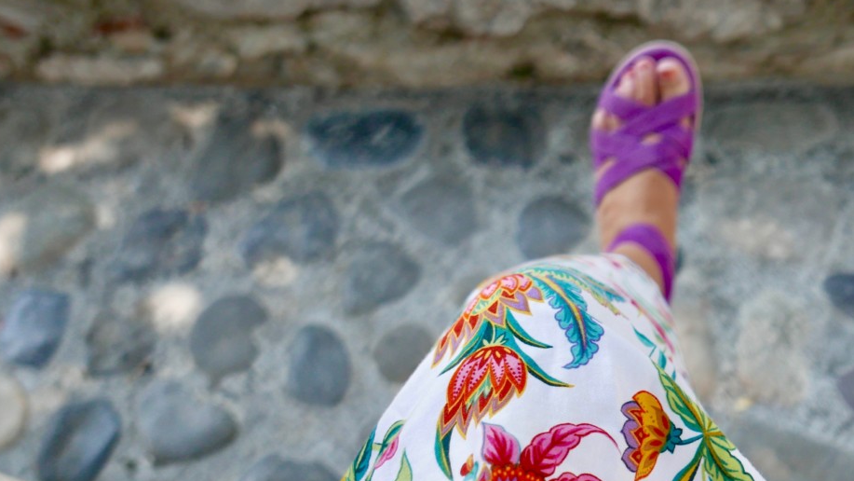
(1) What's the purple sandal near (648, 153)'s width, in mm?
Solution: About 92 mm.
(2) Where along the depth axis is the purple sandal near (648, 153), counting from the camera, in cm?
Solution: Its depth is about 94.4 cm.
